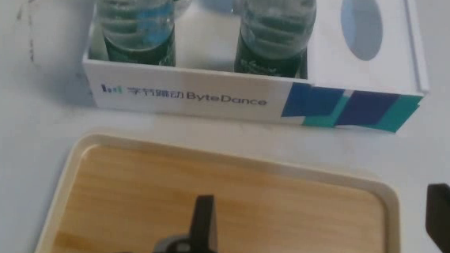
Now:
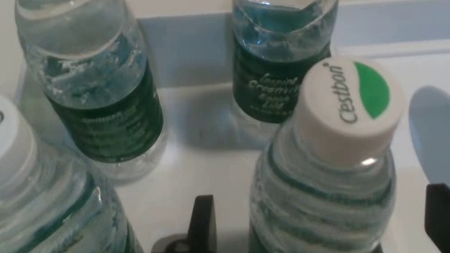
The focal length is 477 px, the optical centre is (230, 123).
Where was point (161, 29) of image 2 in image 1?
out of view
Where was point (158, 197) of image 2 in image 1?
[182, 33]
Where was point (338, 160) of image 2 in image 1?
out of view
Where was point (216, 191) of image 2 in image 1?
[219, 37]
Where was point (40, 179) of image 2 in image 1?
out of view
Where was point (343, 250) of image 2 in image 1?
[283, 43]
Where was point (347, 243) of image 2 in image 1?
[286, 38]
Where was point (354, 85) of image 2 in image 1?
out of view
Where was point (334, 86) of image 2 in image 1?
out of view
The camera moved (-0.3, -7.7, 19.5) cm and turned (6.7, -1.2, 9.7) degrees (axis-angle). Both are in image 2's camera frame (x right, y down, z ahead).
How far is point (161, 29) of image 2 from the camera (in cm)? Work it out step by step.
Match in image 1: out of view, so can't triangulate
Depth: about 33.0 cm
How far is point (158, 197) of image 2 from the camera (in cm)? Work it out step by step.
Match in image 1: (182, 33)
Lens distortion: small
Without the rotation = (182, 33) rotated by (-6.7, 1.2, -9.7) degrees = (183, 98)
Parallax in y = 98 - 197 = -99 px
Pixels from centre = 98 - 123 = -25 px
Depth = (focal length * move down - pixels from centre * move ahead) / parallax = (477 * (-7.7) - (-25) * 19.5) / (-99) = (-3672.9 - (-487.5)) / (-99) = -3185.4 / (-99) = 32.2 cm
